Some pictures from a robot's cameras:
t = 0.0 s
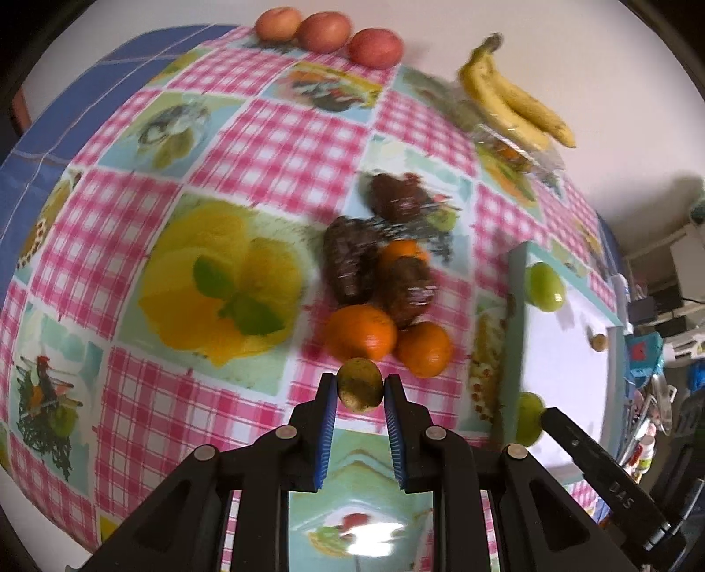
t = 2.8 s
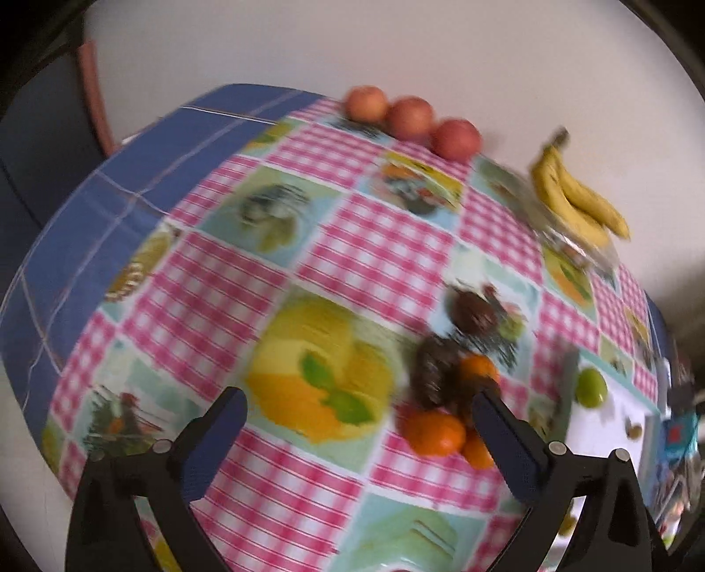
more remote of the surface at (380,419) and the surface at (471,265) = The surface at (471,265).
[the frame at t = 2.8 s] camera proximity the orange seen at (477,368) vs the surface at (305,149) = The orange seen at (477,368).
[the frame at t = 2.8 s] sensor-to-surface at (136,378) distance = 16.2 centimeters.
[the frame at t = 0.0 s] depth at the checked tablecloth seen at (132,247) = 13.5 centimeters.
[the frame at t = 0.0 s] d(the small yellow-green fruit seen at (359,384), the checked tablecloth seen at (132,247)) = 17.4 centimeters.
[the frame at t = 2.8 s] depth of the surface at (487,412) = 9.2 centimeters.
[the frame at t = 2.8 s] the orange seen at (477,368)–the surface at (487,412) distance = 10.2 centimeters.
